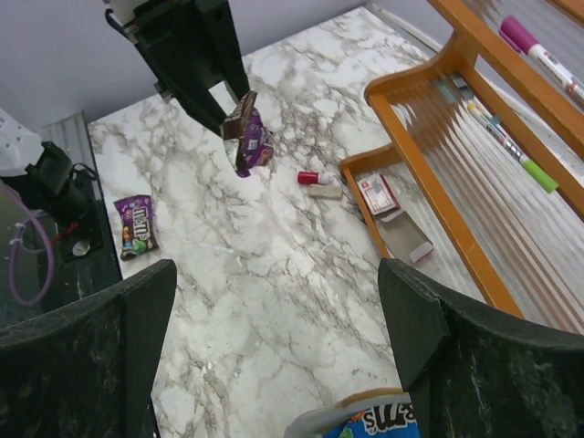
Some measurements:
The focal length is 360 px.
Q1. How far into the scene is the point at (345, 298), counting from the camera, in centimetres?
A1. Approximately 49.1 centimetres

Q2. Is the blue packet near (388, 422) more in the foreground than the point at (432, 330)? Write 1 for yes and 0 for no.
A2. 0

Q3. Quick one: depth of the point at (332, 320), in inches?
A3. Approximately 18.8 inches

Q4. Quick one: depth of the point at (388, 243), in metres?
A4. Approximately 0.517 metres

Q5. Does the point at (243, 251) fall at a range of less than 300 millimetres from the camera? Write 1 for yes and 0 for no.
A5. 0

